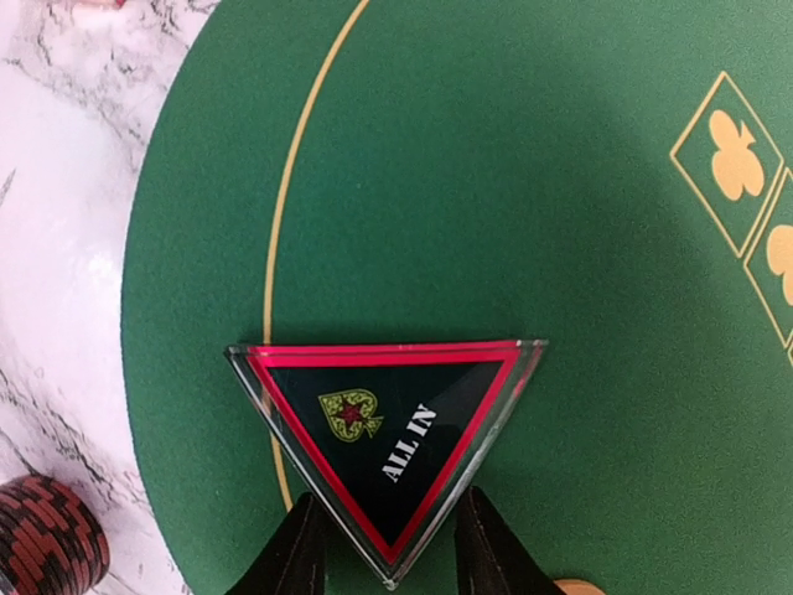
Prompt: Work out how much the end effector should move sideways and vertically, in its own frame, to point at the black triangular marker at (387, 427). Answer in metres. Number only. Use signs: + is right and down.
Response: -0.001, -0.021

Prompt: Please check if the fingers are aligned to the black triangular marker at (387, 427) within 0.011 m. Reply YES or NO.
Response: NO

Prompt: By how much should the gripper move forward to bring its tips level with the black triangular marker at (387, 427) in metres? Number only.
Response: 0.008

